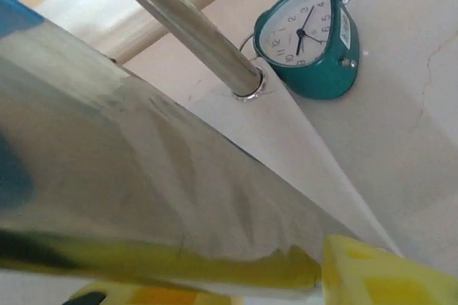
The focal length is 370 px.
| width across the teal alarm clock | 7.8 cm |
